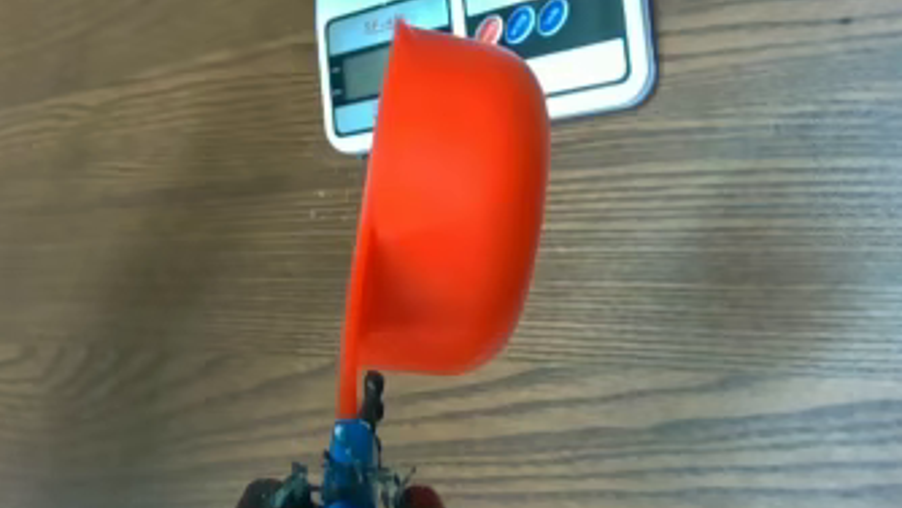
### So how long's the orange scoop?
0.058 m

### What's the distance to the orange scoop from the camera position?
0.141 m

